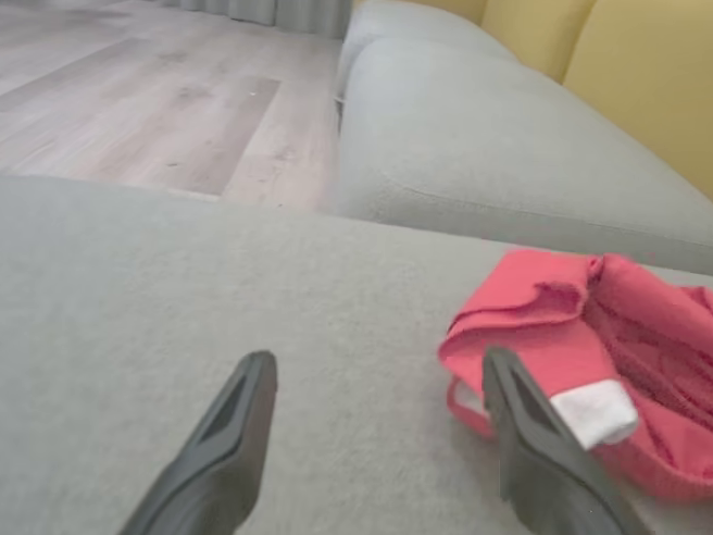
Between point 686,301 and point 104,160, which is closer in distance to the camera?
point 686,301

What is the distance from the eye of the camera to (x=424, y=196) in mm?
658

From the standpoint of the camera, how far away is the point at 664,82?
109.0 centimetres

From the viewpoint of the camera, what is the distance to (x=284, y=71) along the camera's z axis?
257.5 centimetres

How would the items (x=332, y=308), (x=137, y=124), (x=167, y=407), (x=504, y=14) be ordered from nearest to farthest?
(x=167, y=407), (x=332, y=308), (x=137, y=124), (x=504, y=14)

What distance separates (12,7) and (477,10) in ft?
7.594

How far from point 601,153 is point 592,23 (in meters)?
0.880

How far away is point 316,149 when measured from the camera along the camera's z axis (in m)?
1.728

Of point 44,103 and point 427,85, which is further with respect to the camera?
point 44,103

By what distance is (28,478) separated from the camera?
196mm

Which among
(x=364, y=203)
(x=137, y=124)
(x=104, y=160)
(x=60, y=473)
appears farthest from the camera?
(x=137, y=124)

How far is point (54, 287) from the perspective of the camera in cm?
29.8

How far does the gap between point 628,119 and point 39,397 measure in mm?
1287

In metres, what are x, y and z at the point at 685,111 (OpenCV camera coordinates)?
(0.623, -0.297, 1.003)

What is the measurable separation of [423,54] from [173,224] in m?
1.069

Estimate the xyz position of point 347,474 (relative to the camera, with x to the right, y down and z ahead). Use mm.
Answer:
(-4, 87, 216)

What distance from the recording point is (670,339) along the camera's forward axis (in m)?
0.255

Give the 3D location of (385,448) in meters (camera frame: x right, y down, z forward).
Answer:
(0.013, 0.080, 0.229)

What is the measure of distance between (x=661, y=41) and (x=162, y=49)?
2.141m

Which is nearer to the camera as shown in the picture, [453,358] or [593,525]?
[593,525]

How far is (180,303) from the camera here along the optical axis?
0.299 metres

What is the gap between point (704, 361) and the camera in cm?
24.7

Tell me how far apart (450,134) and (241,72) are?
1.886 meters
